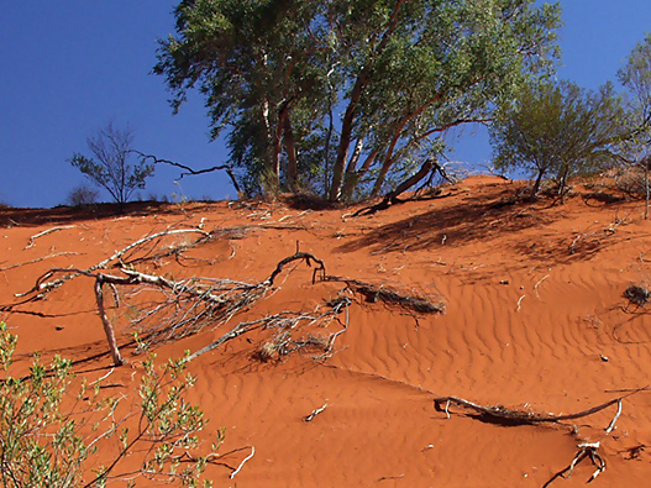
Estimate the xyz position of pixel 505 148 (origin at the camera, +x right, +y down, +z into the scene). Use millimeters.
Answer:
(4059, -2147, 17670)

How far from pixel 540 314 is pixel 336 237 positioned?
17.2 feet

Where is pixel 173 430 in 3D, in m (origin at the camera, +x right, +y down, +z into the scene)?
(-0.79, 0.99, 4.31)

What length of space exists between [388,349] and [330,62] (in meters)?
12.6

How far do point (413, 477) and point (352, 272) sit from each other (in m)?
5.89

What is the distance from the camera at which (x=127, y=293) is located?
540 inches

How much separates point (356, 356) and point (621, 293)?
4.57 metres

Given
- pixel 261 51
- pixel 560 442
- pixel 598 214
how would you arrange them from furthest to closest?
pixel 261 51
pixel 598 214
pixel 560 442

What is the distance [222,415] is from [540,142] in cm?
984

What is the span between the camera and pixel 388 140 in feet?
76.9

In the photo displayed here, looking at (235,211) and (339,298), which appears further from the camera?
(235,211)

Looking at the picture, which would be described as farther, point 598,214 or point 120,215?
point 120,215

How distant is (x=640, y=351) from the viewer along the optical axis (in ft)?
36.5

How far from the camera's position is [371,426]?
9864 mm

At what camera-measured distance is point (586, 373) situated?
10611mm

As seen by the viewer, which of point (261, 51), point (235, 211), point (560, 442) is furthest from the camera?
point (261, 51)

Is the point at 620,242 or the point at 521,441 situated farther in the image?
the point at 620,242

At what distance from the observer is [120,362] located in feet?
38.4

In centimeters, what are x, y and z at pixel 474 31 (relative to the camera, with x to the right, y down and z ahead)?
(416, -584, 2210)

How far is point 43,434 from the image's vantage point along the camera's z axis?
4336mm

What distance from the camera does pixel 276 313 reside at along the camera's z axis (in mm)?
12971

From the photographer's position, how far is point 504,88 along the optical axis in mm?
21414

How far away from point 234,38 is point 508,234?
1050 centimetres
